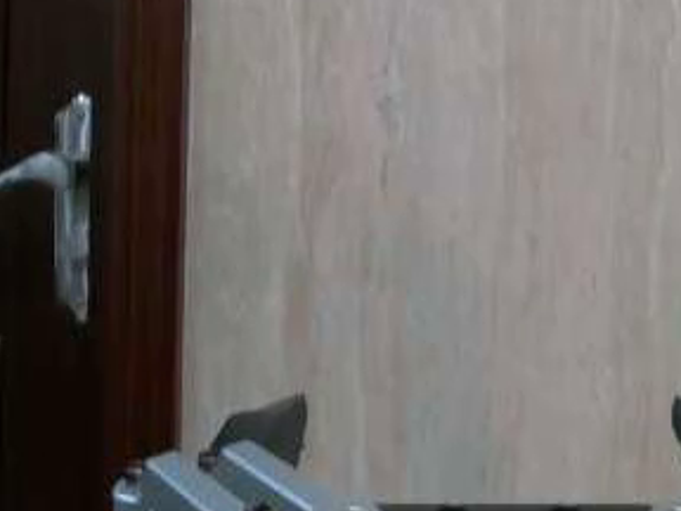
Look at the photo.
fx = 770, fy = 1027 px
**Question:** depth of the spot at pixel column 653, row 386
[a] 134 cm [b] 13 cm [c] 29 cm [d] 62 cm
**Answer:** d

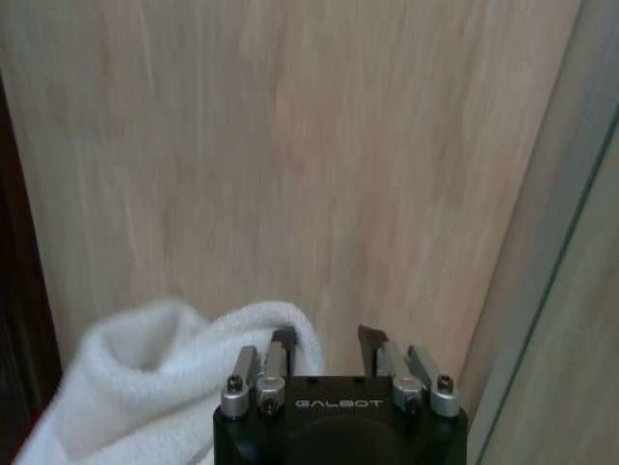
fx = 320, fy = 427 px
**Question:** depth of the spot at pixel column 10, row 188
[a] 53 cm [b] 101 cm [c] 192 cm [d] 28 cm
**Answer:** d

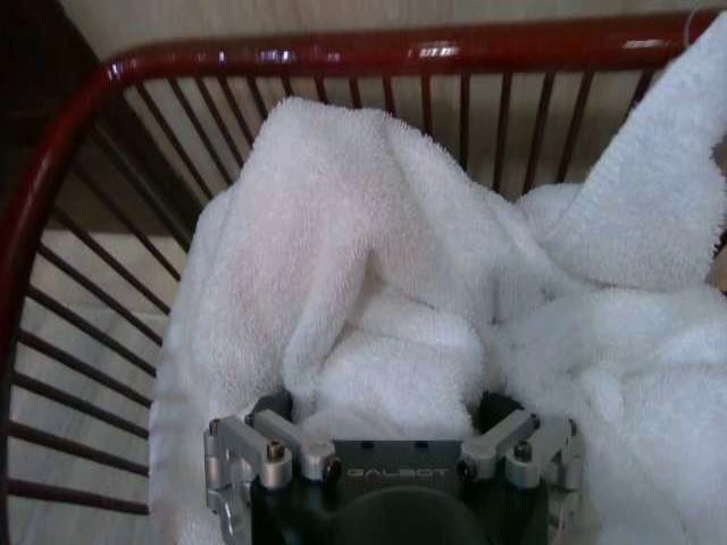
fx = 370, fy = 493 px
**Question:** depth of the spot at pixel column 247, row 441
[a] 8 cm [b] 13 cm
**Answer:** b

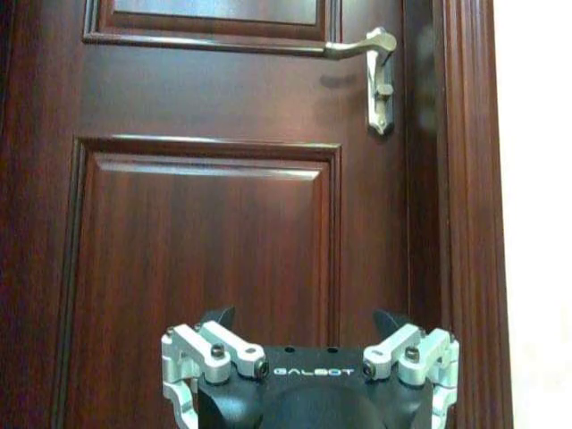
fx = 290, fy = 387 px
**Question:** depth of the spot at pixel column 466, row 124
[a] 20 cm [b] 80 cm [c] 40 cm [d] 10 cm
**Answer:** c

